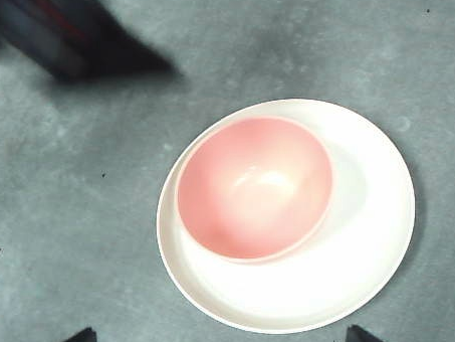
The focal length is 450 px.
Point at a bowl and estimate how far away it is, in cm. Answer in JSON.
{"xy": [253, 189], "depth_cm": 40.0}
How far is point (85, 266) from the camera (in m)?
0.407
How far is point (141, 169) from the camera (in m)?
0.437
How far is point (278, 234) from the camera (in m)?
0.373
